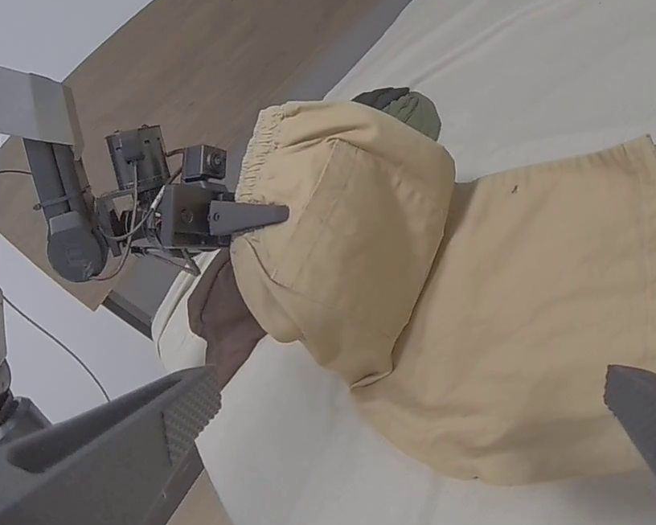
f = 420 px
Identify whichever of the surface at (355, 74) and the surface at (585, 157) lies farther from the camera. The surface at (355, 74)
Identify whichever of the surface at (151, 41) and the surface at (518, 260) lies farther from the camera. The surface at (151, 41)
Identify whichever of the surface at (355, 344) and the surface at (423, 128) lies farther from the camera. The surface at (423, 128)
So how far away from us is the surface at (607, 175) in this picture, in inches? 10.7 in
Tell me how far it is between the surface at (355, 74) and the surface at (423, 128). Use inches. 20.6 in
